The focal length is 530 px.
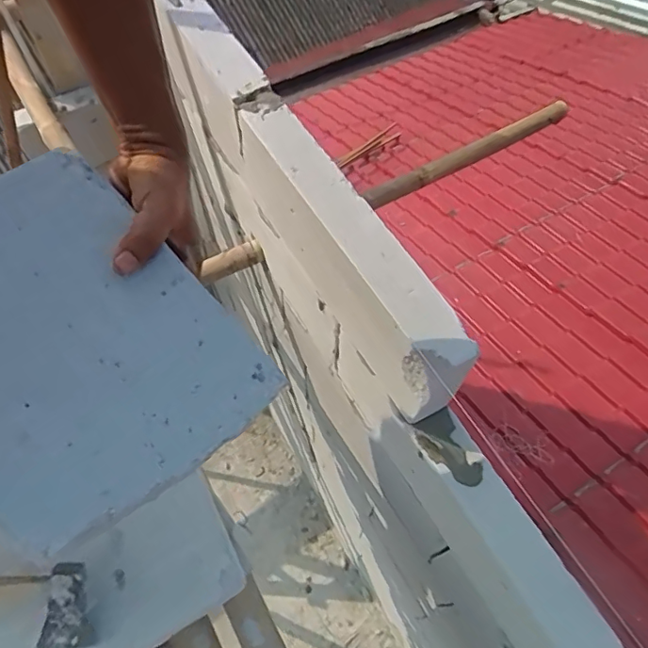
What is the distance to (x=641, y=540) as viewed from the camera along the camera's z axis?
1.740 metres

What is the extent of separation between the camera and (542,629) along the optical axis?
2.205ft

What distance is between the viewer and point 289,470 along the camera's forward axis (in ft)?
7.960

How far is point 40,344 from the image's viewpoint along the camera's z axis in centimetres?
36.3

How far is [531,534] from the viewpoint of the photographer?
0.715m

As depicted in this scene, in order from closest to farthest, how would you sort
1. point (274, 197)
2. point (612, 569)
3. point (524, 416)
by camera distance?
point (274, 197) < point (612, 569) < point (524, 416)

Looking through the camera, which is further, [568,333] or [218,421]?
[568,333]

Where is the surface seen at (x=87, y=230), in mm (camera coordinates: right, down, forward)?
(-178, -71, 400)

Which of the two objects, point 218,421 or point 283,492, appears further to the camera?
point 283,492

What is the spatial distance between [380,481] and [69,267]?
86.5cm

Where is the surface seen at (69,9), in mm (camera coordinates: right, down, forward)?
(-175, -216, 367)

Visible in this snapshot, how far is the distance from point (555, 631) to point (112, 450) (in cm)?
61.6

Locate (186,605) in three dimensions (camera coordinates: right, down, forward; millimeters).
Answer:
(-144, 297, 556)

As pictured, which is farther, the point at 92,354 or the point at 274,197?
the point at 274,197

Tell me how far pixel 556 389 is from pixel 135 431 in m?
2.162

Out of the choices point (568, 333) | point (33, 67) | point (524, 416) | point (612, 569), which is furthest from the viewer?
point (568, 333)

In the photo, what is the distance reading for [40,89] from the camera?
135.0cm

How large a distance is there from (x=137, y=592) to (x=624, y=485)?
1829 mm

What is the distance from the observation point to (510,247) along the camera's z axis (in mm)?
2767

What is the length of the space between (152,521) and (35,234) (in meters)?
0.340

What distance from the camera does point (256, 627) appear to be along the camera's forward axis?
28.85 inches

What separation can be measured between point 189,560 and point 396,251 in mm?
444

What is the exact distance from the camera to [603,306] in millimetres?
2442
